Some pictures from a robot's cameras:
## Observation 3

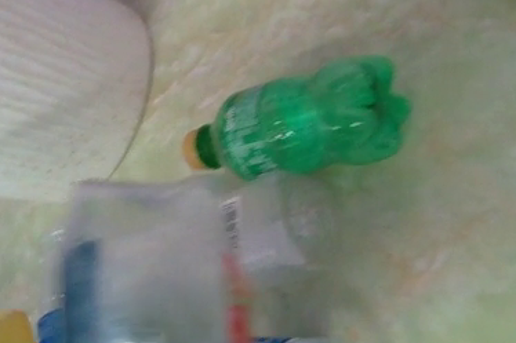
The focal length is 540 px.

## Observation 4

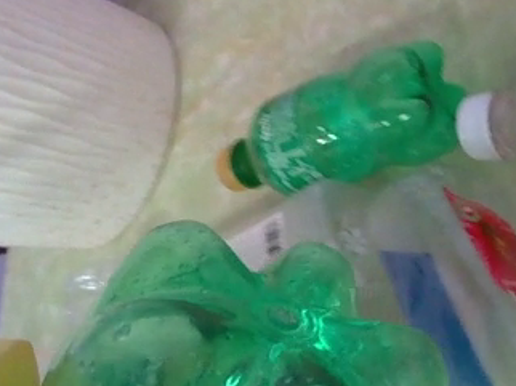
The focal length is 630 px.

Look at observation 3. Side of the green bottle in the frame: right.
